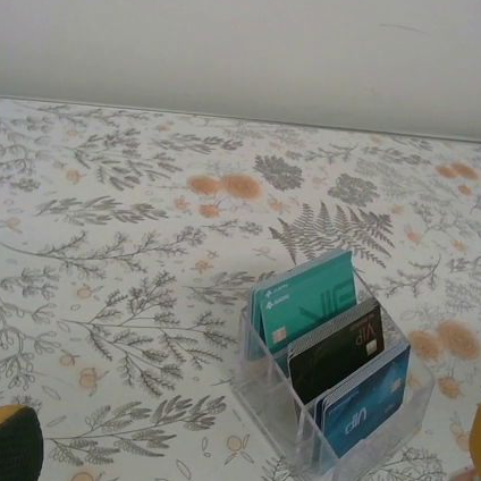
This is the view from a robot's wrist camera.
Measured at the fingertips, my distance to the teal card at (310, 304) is 20 centimeters.
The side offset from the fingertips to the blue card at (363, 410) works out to 7 centimeters right.
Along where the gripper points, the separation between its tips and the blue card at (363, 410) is 14 centimeters.
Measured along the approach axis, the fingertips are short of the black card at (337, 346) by 16 centimeters.
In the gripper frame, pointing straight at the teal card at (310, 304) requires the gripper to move down.
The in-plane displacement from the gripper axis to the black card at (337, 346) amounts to 5 centimeters right and 10 centimeters down.
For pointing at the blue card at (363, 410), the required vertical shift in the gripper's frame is down.
